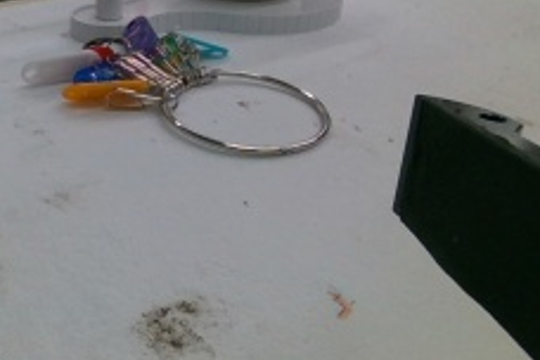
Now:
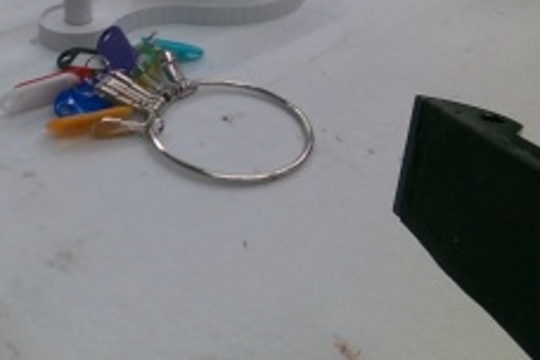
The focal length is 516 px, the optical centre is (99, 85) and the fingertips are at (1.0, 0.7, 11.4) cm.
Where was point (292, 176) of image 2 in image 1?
[303, 153]
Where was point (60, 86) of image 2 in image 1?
[81, 63]
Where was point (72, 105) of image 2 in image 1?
[90, 77]
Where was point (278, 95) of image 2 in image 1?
[298, 88]
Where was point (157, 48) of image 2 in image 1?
[180, 39]
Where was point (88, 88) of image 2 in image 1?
[108, 67]
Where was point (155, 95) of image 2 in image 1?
[172, 77]
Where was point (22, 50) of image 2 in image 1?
[52, 41]
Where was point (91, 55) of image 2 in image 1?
[116, 43]
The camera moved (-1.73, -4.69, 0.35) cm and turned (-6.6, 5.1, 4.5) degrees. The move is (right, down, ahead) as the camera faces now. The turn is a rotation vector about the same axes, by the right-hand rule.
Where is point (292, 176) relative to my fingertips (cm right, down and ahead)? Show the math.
Match in image 1: (303, 153)
Lens distortion: small
With the camera's turn undone = (303, 153) rotated by (6.6, -5.1, -4.5) degrees = (253, 78)
Parallax in y = 78 - 176 = -98 px
Pixels from centre = 78 - 85 = -7 px
Depth = (focal length * move down - pixels from centre * move ahead) / parallax = (516 * (-4.69) - (-7) * 0.35) / (-98) = (-2420.04 - (-2.45)) / (-98) = -2417.59 / (-98) = 24.7 cm
Right of the camera = (x - centre x) * depth / focal length = (292 - 99) * 24.7 / 516 = 9.2 cm
Down from the camera = (y - centre y) * depth / focal length = (176 - 85) * 24.7 / 516 = 4.4 cm
From the fingertips = (right, down, depth) - fingertips = (9.2, 4.4, 24.7) - (1.0, 0.7, 11.4) = (8.2, 3.7, 13.3) cm
If I closed now, would that point be between the fingertips? no
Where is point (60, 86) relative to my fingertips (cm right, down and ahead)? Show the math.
Match in image 1: (81, 63)
Lens distortion: small
With the camera's turn undone = (81, 63) rotated by (6.6, -5.1, -4.5) degrees = (30, 6)
Parallax in y = 6 - 86 = -80 px
Pixels from centre = 6 - 85 = -79 px
Depth = (focal length * move down - pixels from centre * move ahead) / parallax = (516 * (-4.69) - (-79) * 0.35) / (-80) = (-2420.04 - (-27.65)) / (-80) = -2392.39 / (-80) = 29.9 cm
Right of the camera = (x - centre x) * depth / focal length = (60 - 99) * 29.9 / 516 = -2.3 cm
Down from the camera = (y - centre y) * depth / focal length = (86 - 85) * 29.9 / 516 = 0.1 cm
From the fingertips = (right, down, depth) - fingertips = (-2.3, 0.1, 29.9) - (1.0, 0.7, 11.4) = (-3.3, -0.6, 18.5) cm
If I closed now, would that point be between the fingertips? no
